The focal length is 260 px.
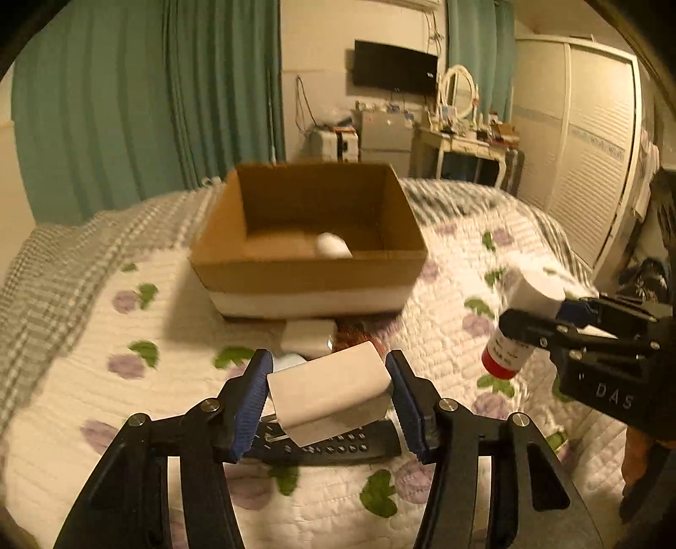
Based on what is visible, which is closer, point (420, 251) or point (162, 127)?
point (420, 251)

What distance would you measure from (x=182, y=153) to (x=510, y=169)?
112.65 inches

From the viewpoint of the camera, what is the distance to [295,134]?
1.84 meters

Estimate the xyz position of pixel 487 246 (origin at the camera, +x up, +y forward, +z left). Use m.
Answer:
(0.075, 0.392, -0.280)

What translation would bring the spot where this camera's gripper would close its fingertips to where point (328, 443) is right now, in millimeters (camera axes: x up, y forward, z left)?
(-93, 58, 0)

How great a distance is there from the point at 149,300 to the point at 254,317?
0.15 m

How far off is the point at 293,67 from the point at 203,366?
2.19 m

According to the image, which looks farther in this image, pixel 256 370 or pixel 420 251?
pixel 420 251

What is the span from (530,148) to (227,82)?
8.741 ft

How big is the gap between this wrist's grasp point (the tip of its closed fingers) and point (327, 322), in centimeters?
14.4

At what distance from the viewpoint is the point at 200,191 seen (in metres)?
0.51

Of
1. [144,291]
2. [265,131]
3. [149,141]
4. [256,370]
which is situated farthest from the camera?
[265,131]

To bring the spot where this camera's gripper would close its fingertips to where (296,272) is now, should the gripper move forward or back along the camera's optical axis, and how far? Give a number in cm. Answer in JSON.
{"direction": "forward", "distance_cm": 8.7}

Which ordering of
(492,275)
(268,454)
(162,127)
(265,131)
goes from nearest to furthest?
1. (268,454)
2. (492,275)
3. (162,127)
4. (265,131)

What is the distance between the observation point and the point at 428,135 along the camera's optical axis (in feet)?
5.61

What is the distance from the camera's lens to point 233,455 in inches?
2.43

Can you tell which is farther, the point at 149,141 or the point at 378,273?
the point at 149,141

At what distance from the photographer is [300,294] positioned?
0.24 meters

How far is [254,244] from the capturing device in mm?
373

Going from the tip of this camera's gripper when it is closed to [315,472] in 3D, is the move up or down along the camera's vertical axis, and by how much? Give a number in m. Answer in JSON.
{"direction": "down", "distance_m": 0.116}

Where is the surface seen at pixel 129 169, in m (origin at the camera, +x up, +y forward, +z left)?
(0.689, 1.049, 1.144)

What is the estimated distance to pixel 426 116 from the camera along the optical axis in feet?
5.59

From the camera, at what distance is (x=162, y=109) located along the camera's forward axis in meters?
1.32

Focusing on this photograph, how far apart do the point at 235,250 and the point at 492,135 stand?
2.39 m

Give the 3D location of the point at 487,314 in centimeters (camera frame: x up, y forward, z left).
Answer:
(-3.3, 29.4, -20.8)

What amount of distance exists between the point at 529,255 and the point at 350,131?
1559 mm

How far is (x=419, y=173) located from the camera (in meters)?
2.03
